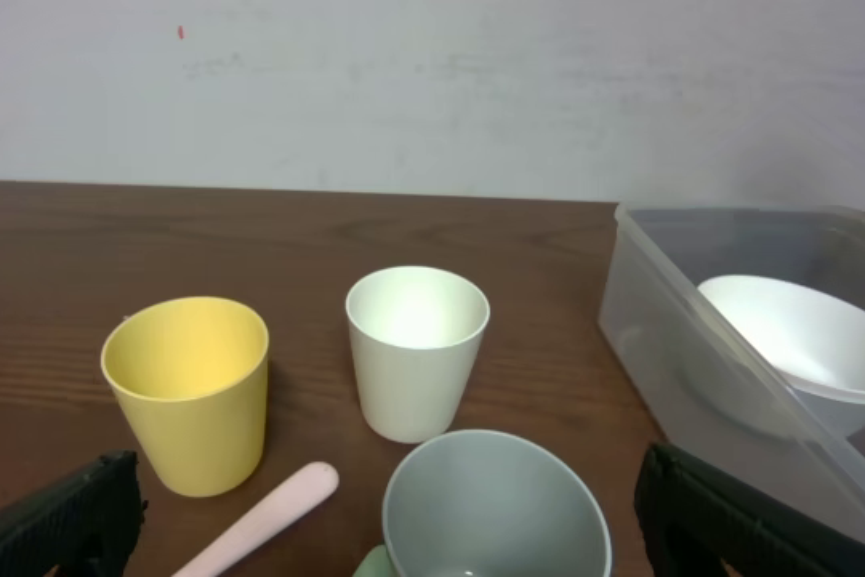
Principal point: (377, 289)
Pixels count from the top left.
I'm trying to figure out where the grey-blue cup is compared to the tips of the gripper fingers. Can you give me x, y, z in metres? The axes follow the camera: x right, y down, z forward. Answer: [0.048, 0.058, 0.123]
